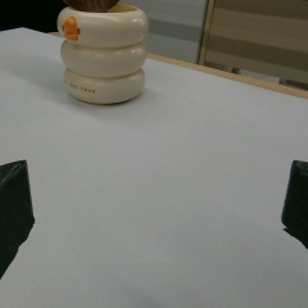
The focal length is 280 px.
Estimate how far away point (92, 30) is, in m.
0.280
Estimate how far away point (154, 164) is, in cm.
24.2
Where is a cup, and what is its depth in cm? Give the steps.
Location: (105, 54)
Edges: (60, 54), (146, 51)
Size in the image = √((146 − 60)² + (54 − 51)²) = 86 px
Physical size ≈ 9.8 cm
Distance from the camera = focal length × physical size / size in the image = 280 × 9.8 / 86 = 31.9 cm
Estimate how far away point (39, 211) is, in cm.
19.4
